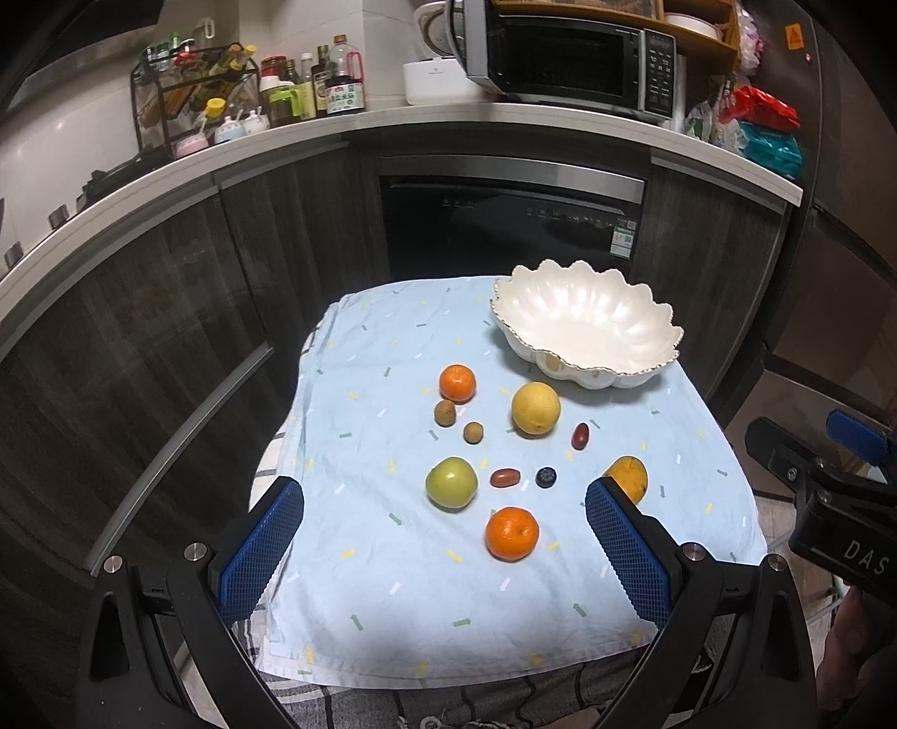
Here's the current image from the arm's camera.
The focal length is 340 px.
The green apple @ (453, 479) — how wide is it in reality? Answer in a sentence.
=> The physical width of the green apple @ (453, 479) comes out to 4.6 centimetres.
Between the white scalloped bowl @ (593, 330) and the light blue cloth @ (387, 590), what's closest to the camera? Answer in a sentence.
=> Of the white scalloped bowl @ (593, 330) and the light blue cloth @ (387, 590), the camera is closer to the light blue cloth.
